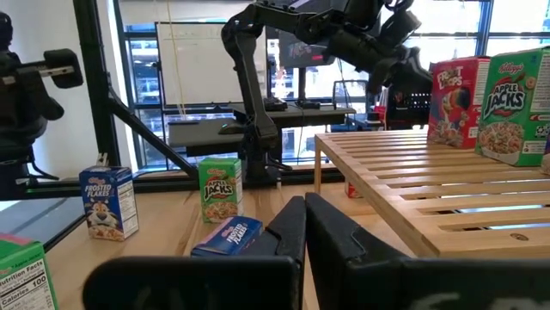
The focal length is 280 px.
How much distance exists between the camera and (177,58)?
309.9cm

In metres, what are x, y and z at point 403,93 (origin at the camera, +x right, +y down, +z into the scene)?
(0.216, -0.107, 0.484)

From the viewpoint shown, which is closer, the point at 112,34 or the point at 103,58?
the point at 103,58

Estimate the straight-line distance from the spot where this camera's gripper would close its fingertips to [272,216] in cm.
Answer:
47.7

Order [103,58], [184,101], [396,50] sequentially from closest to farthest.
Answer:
[396,50] → [103,58] → [184,101]

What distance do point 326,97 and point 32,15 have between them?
10.582 feet

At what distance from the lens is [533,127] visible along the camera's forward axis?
285mm

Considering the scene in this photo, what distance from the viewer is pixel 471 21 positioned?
354.5 cm

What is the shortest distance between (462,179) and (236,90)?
3130 millimetres

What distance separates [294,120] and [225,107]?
7.186 feet

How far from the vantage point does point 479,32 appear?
3.586 m

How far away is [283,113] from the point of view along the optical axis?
115.1 cm

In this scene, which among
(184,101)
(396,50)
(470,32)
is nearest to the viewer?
(396,50)

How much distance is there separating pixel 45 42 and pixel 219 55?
174.6 centimetres

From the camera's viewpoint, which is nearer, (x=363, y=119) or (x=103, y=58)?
(x=103, y=58)

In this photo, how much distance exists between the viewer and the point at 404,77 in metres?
0.461

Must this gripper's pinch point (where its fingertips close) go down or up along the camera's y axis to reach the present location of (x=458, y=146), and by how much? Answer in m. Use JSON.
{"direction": "up", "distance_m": 0.030}

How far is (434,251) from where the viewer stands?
0.166 metres

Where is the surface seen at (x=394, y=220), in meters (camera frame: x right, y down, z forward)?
(0.090, 0.051, 0.216)

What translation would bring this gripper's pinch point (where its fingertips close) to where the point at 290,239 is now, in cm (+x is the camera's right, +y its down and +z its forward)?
(-0.8, 0.2, -4.2)

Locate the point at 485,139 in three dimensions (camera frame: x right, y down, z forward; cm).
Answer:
(25.7, -1.9, 34.4)

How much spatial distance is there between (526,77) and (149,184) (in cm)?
75.8

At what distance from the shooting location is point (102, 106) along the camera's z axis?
0.645 metres

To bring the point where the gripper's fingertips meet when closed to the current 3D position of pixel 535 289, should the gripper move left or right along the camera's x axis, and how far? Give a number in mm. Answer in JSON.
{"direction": "right", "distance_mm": 22}

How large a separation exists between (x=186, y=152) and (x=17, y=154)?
0.469 meters

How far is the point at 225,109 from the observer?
3193 millimetres
